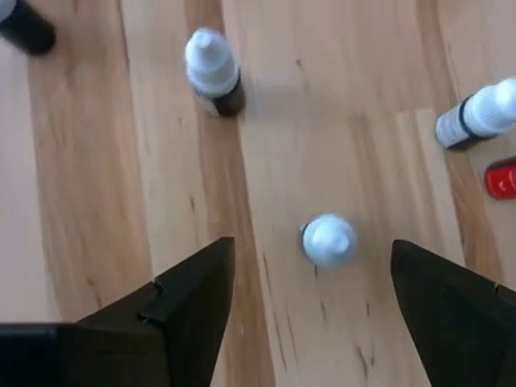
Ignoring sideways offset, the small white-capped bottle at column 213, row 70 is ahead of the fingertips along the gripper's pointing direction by 1.0 inches.
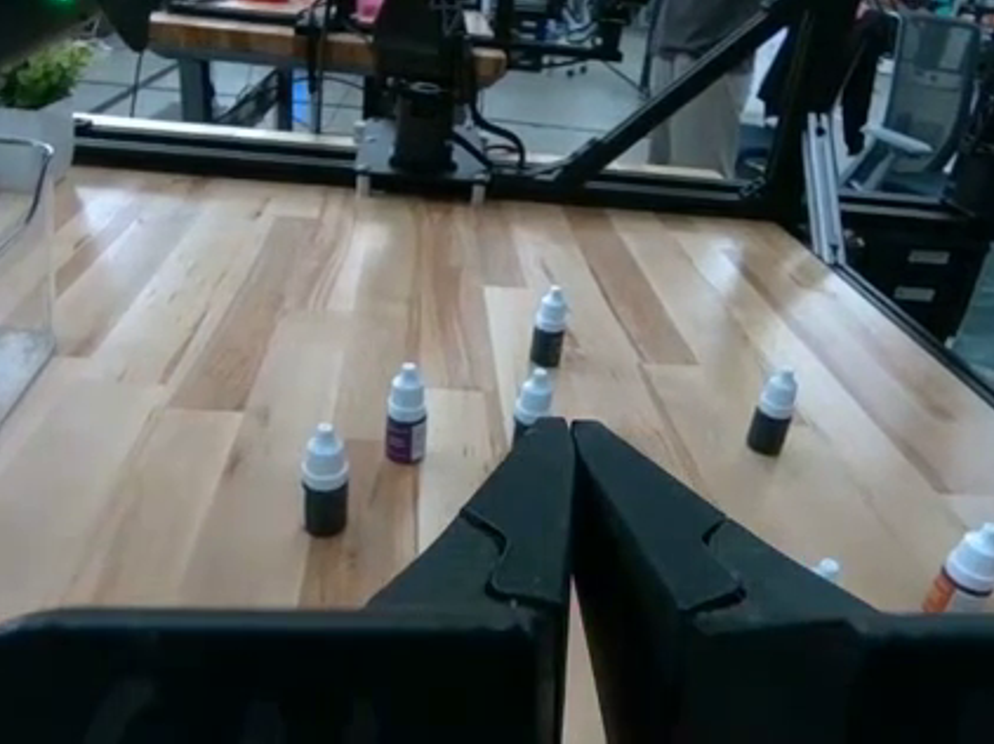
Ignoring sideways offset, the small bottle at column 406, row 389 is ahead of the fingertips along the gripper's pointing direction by 8.9 inches.
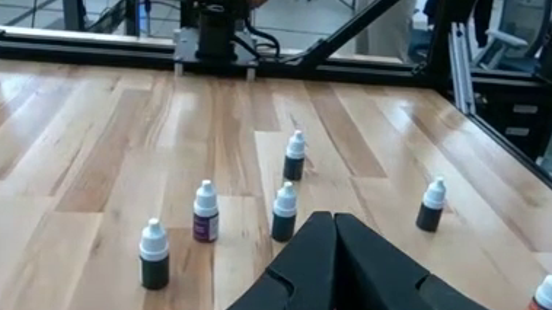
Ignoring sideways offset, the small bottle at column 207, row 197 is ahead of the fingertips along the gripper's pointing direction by 8.8 inches.
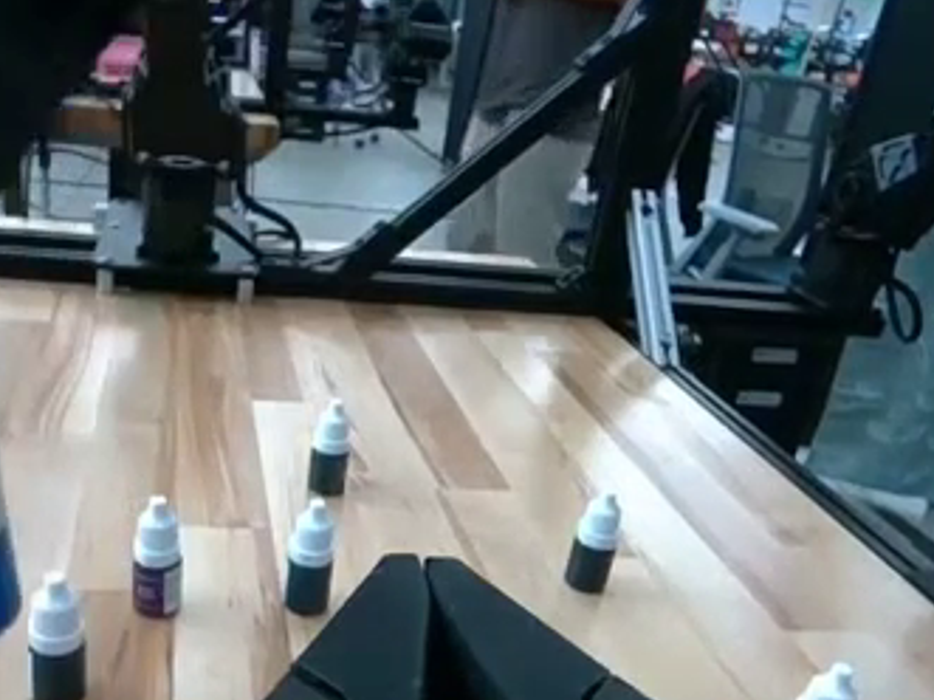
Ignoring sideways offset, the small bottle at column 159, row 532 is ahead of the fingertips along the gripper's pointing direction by 8.7 inches.
